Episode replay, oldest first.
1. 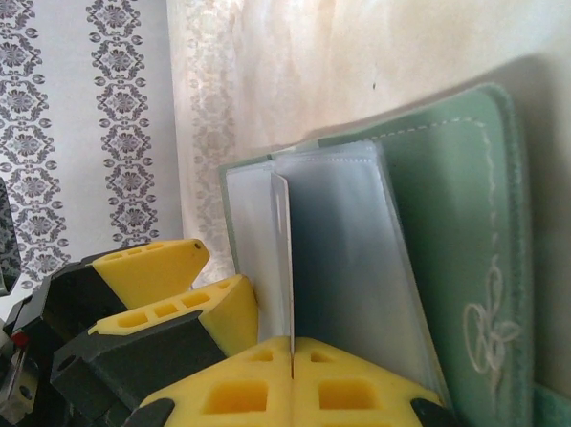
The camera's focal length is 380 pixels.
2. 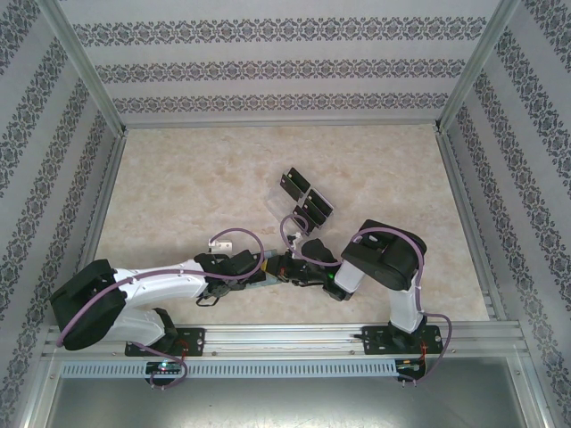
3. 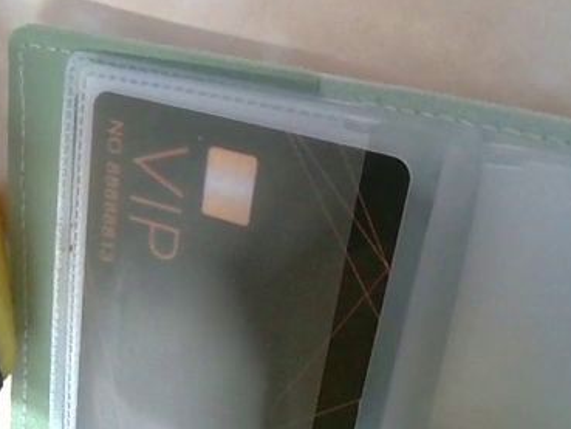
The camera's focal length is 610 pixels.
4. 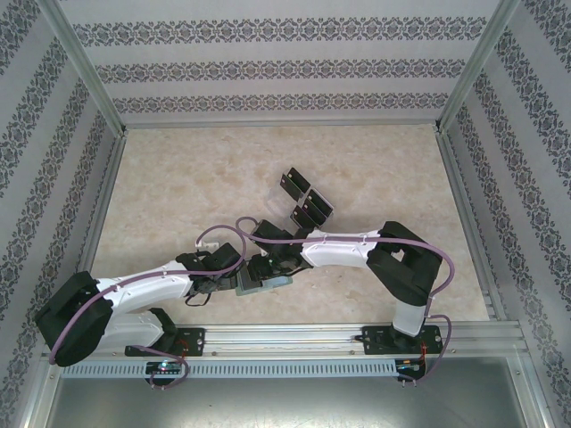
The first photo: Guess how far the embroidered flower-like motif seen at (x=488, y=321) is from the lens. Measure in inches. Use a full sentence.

Looking through the camera, the embroidered flower-like motif seen at (x=488, y=321) is about 2.2 in away.

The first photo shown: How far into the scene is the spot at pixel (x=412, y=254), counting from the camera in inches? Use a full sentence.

The depth of the spot at pixel (x=412, y=254) is 2.9 in.

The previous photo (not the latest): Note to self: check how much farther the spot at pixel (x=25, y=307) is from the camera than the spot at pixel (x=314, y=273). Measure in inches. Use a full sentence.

The depth offset of the spot at pixel (x=25, y=307) relative to the spot at pixel (x=314, y=273) is 1.2 in.

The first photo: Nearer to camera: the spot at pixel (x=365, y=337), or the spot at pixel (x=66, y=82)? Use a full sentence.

When the spot at pixel (x=365, y=337) and the spot at pixel (x=66, y=82) are compared by distance to the camera, the closer is the spot at pixel (x=365, y=337).

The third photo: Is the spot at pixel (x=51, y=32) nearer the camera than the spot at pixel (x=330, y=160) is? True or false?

false

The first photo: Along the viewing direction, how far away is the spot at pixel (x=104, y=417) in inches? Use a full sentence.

By my estimate, the spot at pixel (x=104, y=417) is 4.8 in from the camera.

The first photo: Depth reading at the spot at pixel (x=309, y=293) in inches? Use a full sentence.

By my estimate, the spot at pixel (x=309, y=293) is 4.6 in from the camera.

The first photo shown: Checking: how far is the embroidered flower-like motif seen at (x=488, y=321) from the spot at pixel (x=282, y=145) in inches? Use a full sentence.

The 3D distance between the embroidered flower-like motif seen at (x=488, y=321) and the spot at pixel (x=282, y=145) comes to 3.9 in.

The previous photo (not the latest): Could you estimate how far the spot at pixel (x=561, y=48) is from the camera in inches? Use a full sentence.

The spot at pixel (x=561, y=48) lies at roughly 3.2 in from the camera.

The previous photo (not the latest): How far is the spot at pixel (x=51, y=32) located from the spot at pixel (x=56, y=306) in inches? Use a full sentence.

The vector from the spot at pixel (x=51, y=32) to the spot at pixel (x=56, y=306) has a length of 2.0 in.

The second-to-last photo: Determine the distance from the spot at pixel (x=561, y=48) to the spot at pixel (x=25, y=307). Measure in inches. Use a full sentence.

Measured in 3D, the distance from the spot at pixel (x=561, y=48) to the spot at pixel (x=25, y=307) is 4.3 in.

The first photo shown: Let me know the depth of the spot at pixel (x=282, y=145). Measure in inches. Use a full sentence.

The distance between the lens and the spot at pixel (x=282, y=145) is 5.6 in.

